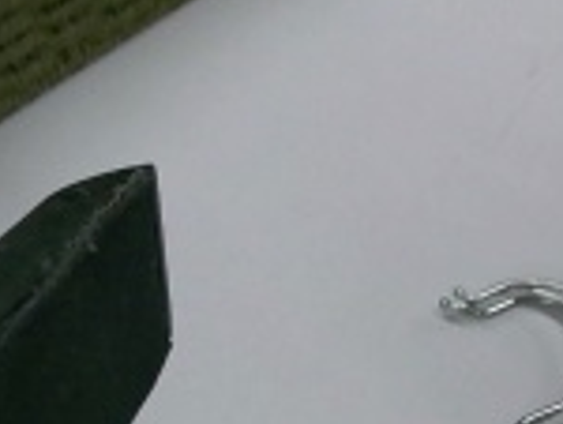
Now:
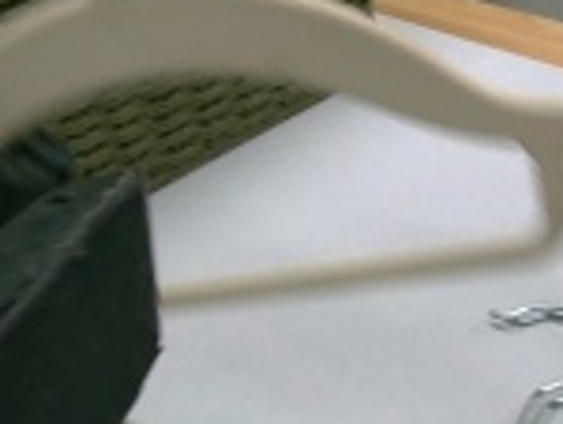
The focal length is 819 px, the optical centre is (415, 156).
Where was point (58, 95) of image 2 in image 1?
moved
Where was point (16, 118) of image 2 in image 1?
moved
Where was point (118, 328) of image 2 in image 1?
on the gripper
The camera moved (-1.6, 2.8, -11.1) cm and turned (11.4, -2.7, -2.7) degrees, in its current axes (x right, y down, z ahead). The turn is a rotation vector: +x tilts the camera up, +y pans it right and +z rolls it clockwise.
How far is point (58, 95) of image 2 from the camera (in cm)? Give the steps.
Same point in image 1: it moved, so can't triangulate
Depth by eye ~ 17.0 cm
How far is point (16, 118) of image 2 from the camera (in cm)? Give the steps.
Same point in image 1: it moved, so can't triangulate
Depth by eye ~ 17.2 cm
